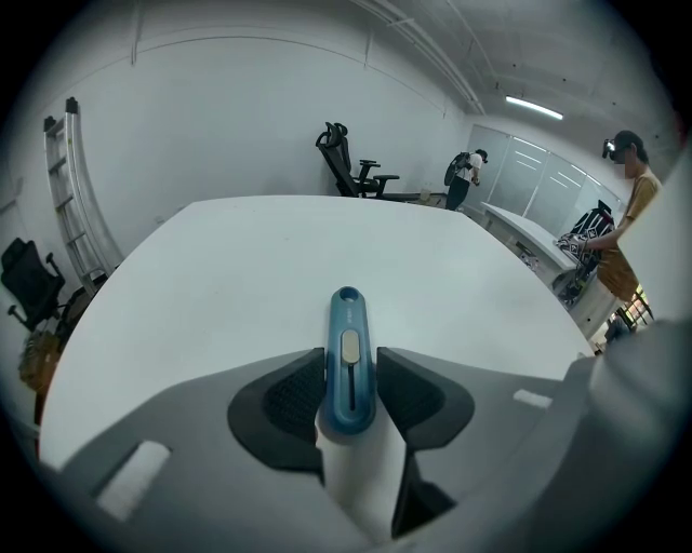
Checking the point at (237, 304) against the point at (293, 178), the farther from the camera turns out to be the point at (293, 178).
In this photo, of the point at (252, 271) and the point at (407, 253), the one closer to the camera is the point at (252, 271).
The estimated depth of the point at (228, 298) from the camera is 0.128 metres.
